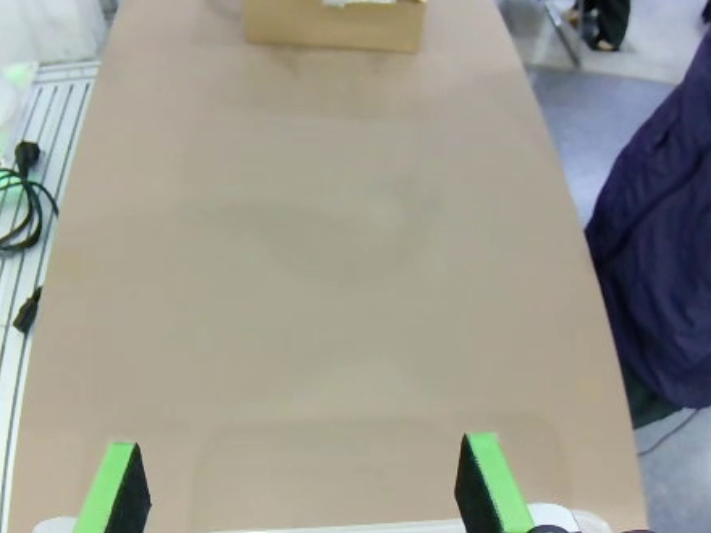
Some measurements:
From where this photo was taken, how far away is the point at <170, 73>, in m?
0.740 m
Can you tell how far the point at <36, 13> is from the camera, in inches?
68.1 in
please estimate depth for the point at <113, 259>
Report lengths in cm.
58.5 cm
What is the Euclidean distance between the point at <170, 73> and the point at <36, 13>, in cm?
145.7 cm
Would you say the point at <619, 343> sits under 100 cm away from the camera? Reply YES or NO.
YES
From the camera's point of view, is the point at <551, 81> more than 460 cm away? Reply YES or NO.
NO
